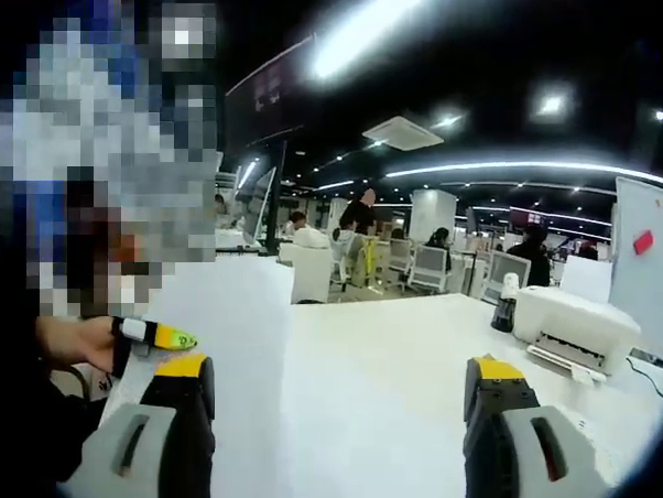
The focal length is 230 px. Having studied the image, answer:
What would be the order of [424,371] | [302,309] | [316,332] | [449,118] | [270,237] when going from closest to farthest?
[424,371] → [316,332] → [302,309] → [270,237] → [449,118]

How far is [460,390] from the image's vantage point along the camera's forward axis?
0.936 feet

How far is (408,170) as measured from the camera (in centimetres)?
452.2

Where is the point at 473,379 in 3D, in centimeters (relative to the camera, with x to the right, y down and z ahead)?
(6.7, 6.1, 8.2)

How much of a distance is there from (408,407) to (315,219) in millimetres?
4911

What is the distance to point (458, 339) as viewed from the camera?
48.1 centimetres

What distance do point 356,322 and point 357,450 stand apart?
0.39 m

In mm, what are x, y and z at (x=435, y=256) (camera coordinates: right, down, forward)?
(1306, 83, 2711)

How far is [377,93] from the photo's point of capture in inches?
93.49

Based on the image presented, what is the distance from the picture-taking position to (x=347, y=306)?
67.5cm

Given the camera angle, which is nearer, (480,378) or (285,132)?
(480,378)

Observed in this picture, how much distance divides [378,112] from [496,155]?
6.983 ft

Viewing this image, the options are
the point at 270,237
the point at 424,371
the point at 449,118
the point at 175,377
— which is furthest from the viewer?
the point at 449,118

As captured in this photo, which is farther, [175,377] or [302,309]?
[302,309]

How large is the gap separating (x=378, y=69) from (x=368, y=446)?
2812 millimetres

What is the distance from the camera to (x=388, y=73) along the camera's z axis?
1.94 metres

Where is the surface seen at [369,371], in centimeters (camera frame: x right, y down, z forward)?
(6.3, 20.7, 34.9)

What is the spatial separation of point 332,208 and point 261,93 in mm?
4346

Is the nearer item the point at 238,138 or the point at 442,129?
the point at 238,138

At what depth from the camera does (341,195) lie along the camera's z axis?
16.741ft

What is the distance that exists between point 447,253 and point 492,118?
1955mm

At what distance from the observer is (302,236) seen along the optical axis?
2.14 m

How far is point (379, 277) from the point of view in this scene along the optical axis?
4.38m
